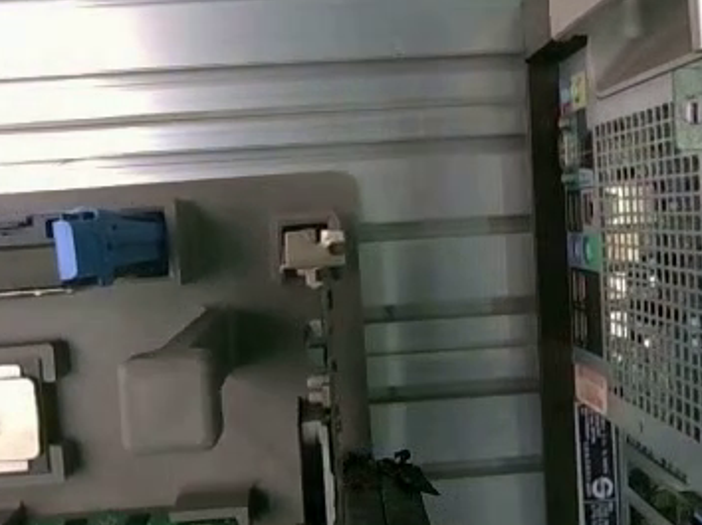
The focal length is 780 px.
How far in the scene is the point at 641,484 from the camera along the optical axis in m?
0.345

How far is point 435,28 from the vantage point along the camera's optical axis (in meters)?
0.375

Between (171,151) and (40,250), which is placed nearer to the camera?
(40,250)

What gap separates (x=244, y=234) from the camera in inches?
14.64

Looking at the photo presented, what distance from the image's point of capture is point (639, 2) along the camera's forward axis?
0.859ft

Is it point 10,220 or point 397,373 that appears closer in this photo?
point 10,220

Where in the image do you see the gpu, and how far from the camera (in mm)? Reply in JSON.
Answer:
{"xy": [318, 456], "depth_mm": 303}

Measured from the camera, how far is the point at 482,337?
385 millimetres

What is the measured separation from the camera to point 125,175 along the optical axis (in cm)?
37.4

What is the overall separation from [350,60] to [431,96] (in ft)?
0.141

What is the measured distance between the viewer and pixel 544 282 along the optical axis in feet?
1.208

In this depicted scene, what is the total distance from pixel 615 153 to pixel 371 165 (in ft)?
0.389

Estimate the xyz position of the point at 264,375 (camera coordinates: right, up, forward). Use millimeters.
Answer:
(-41, -54, 376)

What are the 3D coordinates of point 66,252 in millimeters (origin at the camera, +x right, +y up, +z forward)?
(-77, 3, 210)

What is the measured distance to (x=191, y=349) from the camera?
0.248 m

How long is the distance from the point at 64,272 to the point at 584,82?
0.756 feet

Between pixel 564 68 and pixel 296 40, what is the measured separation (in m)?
0.126

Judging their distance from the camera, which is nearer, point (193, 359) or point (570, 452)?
point (193, 359)
